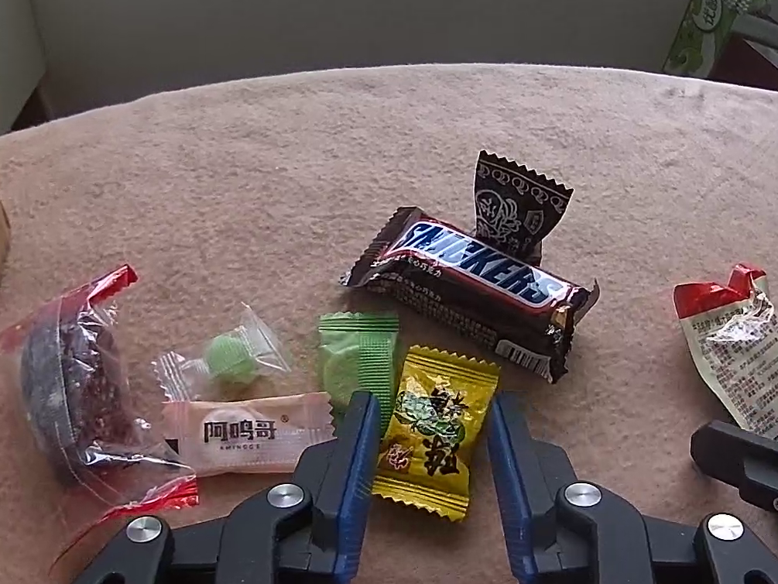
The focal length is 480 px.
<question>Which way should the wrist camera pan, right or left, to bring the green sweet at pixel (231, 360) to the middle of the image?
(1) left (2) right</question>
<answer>(1)</answer>
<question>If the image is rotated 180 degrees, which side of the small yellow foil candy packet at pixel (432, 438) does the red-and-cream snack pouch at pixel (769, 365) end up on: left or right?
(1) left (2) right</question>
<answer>(1)</answer>
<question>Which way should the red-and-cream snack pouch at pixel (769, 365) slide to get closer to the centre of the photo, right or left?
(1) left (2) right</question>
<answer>(1)</answer>
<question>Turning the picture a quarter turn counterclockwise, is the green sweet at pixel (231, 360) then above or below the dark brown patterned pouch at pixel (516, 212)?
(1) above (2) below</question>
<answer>(2)</answer>
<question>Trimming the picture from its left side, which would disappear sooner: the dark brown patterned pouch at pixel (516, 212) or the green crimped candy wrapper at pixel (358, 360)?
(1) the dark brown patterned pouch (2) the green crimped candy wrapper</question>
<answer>(2)</answer>
